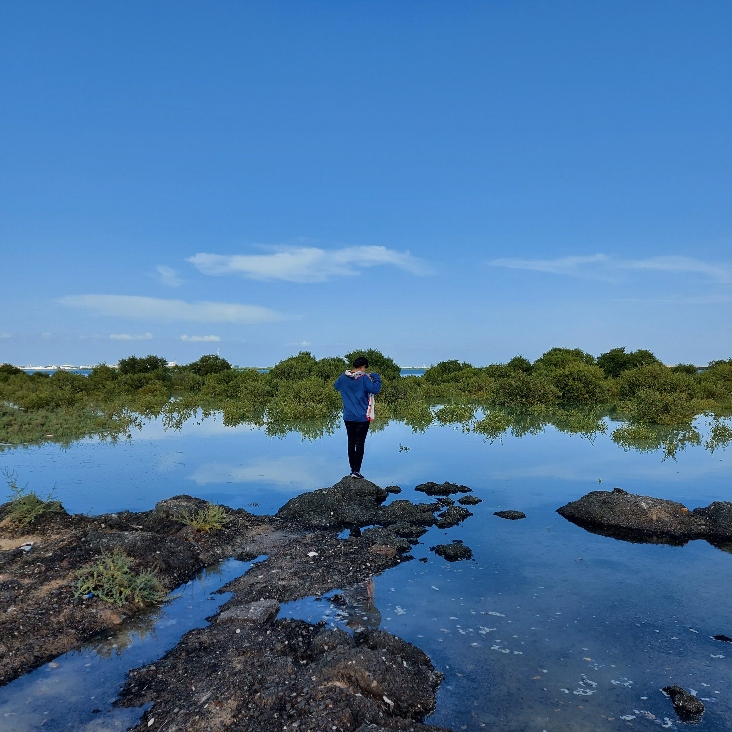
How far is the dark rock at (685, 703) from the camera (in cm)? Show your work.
Endpoints: (673, 685), (695, 721)
True span ~ 32.4 cm
Span in pixels = sqrt((695 - 673)**2 + (721 - 685)**2) = 42 px
Focal length ~ 480 px
Depth = focal length * true span / span in pixels = 480 * 32.4 / 42 = 370.3 cm
